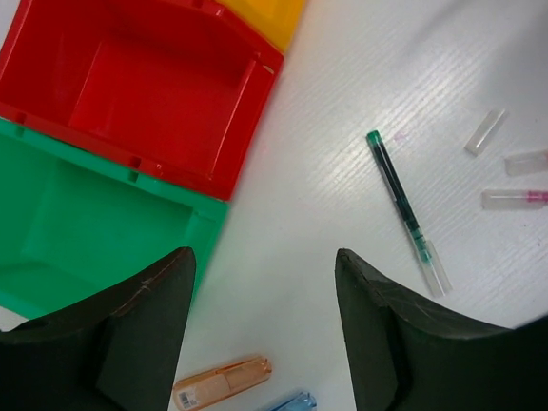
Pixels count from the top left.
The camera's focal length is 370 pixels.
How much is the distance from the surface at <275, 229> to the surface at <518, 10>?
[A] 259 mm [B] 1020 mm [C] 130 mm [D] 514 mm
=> [A]
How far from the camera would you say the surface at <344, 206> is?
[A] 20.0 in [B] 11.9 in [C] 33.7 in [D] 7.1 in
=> [B]
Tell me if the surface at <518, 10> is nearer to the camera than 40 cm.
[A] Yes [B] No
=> [A]
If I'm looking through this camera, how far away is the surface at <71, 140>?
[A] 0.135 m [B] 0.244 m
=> [B]
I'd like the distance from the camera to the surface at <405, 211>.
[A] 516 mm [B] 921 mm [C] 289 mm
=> [C]
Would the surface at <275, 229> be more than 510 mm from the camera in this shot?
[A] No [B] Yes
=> [A]
